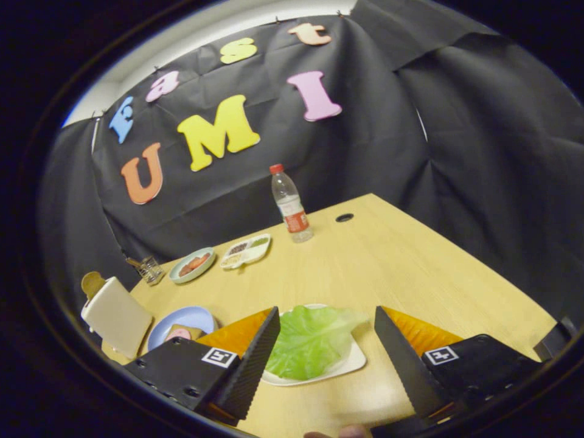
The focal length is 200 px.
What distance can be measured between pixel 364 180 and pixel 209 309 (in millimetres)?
794

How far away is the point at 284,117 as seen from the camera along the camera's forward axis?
74.2cm

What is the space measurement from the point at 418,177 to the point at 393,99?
43.3 centimetres

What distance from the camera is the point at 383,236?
40.1cm

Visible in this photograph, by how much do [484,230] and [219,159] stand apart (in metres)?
1.150

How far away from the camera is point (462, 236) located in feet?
1.911

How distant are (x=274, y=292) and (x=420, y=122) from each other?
2.930 feet

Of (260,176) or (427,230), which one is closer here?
(427,230)

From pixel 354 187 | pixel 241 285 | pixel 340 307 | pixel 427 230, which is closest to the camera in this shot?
pixel 340 307

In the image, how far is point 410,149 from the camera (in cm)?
67.6

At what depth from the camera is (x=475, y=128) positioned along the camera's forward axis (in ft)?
1.115

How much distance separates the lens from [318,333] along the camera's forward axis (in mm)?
196

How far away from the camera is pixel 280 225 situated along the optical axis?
2.269 feet

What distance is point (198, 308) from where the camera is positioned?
33.5cm

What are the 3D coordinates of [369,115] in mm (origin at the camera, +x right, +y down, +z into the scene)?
(307, -519, 687)

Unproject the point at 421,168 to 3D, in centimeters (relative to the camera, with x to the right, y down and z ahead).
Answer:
(55.0, -26.3, 68.8)

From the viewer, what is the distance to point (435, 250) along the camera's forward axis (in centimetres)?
28.3

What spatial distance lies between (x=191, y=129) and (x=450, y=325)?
1.128 metres

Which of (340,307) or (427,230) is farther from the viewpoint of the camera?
(427,230)

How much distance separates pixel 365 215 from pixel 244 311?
43.0 cm

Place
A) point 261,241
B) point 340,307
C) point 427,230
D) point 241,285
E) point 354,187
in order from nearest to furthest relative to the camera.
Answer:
point 340,307 < point 427,230 < point 241,285 < point 261,241 < point 354,187

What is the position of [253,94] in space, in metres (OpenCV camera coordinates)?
(-0.214, -0.645, 0.709)

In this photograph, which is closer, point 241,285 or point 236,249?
point 241,285
